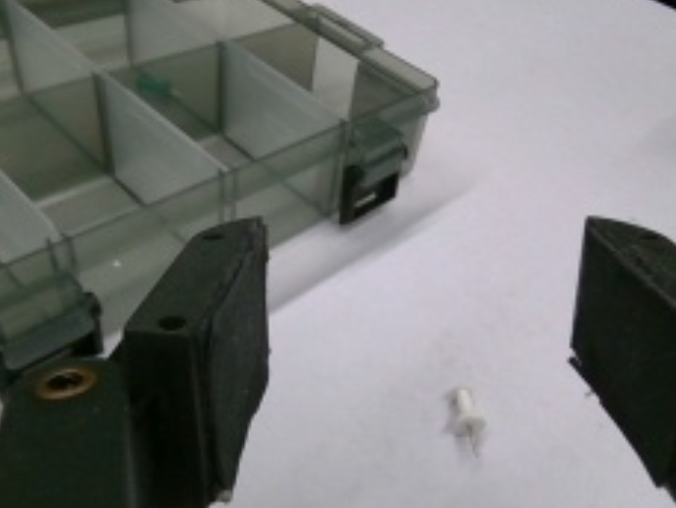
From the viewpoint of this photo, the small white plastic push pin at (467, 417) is 7.0 inches away.
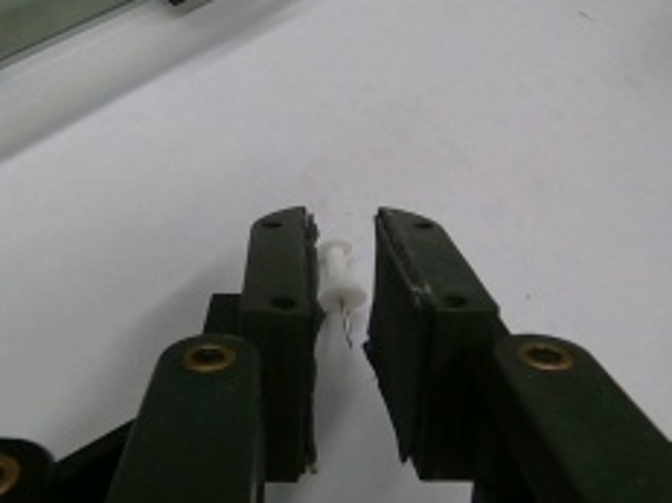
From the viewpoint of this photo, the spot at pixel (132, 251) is 4.7 inches away.
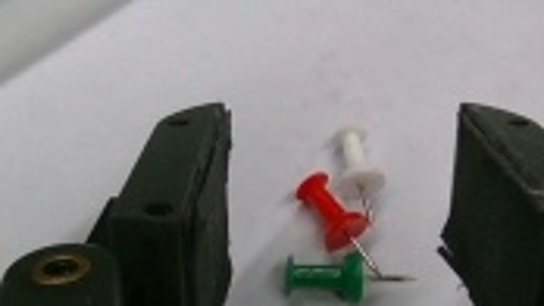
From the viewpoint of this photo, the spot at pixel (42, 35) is 5.7 inches away.
